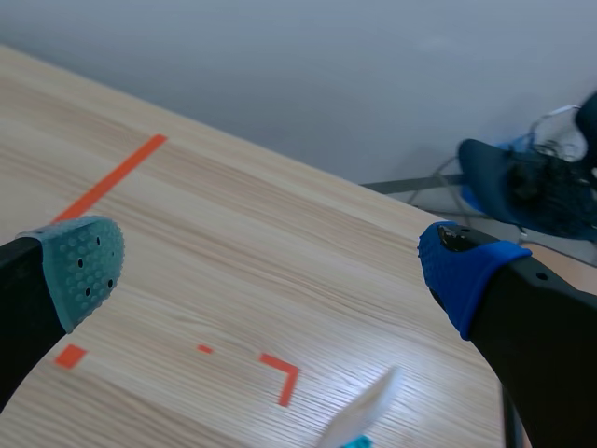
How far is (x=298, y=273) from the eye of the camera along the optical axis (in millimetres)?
448

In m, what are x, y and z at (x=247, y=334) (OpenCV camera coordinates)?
(-0.060, 0.118, 0.383)

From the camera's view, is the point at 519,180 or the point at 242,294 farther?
the point at 519,180

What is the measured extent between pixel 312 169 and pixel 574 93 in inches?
53.31

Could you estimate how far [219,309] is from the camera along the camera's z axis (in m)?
0.40

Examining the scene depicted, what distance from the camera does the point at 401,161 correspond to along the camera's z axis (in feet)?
5.43

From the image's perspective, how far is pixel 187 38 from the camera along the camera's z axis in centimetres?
120.9

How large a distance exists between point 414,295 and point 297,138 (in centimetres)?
120.1

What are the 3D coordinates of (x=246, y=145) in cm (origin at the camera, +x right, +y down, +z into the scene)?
(-9.3, -12.3, 58.6)

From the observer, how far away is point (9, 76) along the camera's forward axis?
1.850 feet

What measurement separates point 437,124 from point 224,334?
4.570 feet

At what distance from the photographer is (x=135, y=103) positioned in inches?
23.27

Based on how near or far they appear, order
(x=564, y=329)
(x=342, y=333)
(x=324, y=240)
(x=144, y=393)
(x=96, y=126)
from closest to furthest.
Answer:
(x=564, y=329)
(x=144, y=393)
(x=342, y=333)
(x=324, y=240)
(x=96, y=126)

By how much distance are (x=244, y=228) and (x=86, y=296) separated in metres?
0.38

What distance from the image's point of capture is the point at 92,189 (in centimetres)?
46.2

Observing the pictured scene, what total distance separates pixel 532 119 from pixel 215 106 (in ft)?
4.19

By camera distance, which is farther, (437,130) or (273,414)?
(437,130)

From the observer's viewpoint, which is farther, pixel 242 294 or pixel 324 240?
pixel 324 240

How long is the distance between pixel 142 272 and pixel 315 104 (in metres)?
1.17

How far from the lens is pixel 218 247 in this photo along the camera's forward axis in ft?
1.47

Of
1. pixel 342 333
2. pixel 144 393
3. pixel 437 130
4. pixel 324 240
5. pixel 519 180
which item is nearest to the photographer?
pixel 144 393

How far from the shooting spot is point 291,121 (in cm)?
149.8

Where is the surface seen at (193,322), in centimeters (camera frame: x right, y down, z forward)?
(-11.5, 10.5, 37.9)
